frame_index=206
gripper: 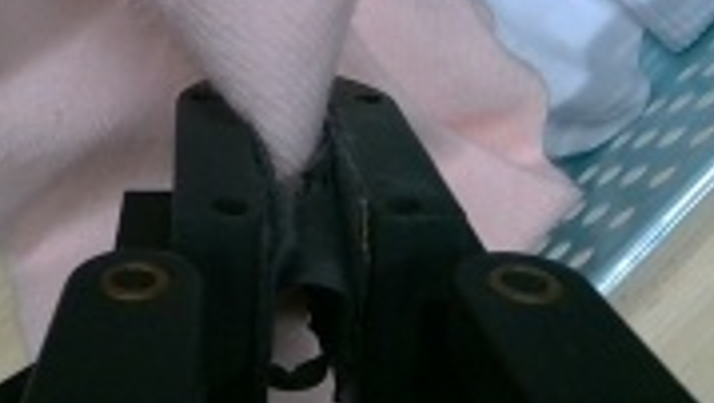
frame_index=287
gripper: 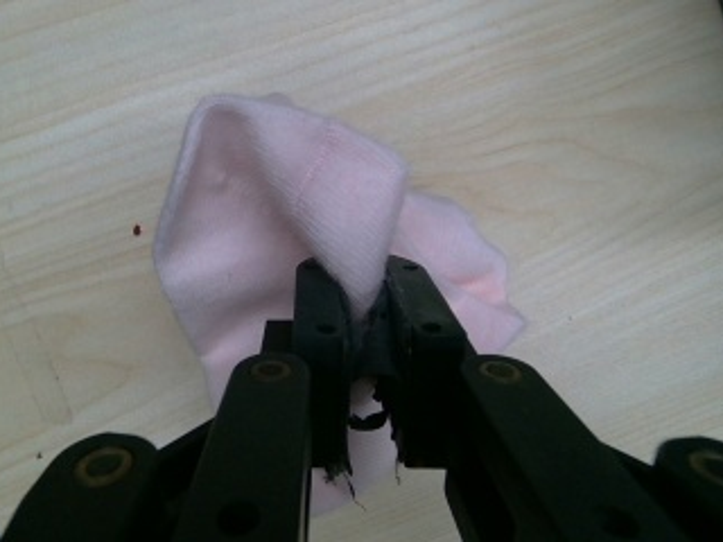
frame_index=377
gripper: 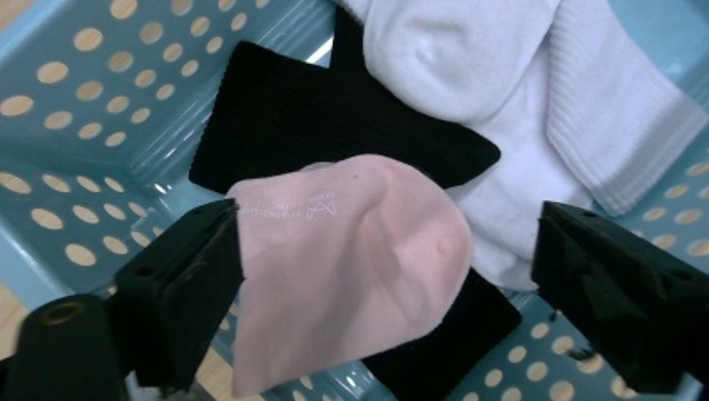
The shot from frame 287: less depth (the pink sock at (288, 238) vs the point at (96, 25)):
the pink sock at (288, 238)
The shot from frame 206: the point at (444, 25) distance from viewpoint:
14.8 centimetres
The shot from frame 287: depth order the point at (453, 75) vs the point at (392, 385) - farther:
the point at (453, 75)
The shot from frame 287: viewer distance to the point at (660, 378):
17.5 centimetres
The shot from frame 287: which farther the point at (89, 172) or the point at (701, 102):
the point at (701, 102)
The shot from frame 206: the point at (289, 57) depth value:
9.7 centimetres
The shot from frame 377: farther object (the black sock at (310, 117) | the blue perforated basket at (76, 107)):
the black sock
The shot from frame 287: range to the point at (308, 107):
15.4 centimetres
